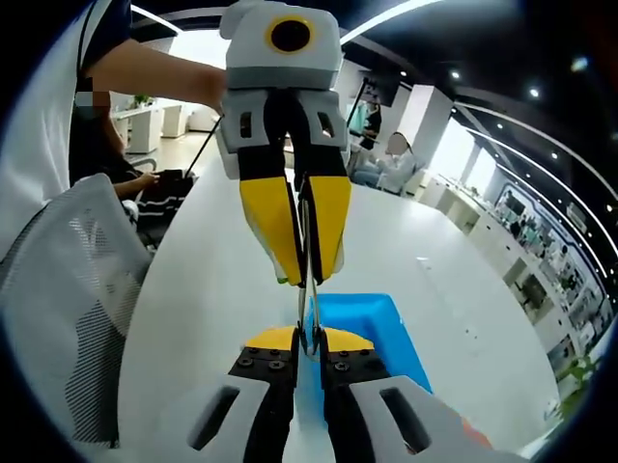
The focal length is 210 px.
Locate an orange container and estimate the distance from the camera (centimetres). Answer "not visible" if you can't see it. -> not visible
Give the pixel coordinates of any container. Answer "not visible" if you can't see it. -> (362, 319)
